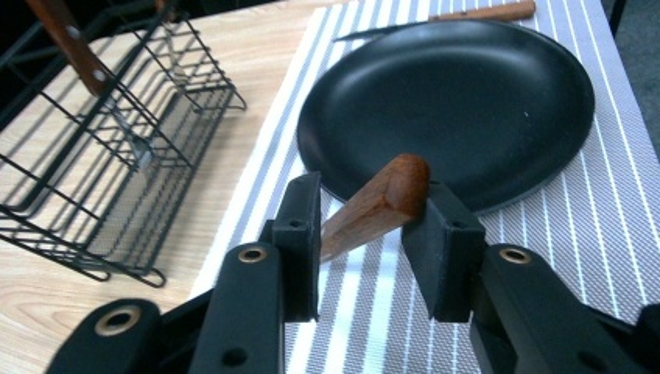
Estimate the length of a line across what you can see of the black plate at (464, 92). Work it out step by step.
Actual span ≈ 20.9 cm
Edge pixels: (306, 101), (590, 125)
Span in pixels = √((590 - 306)² + (125 - 101)²) = 285 px
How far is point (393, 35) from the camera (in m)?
0.320
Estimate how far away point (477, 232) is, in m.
0.074
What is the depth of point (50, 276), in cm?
31.4
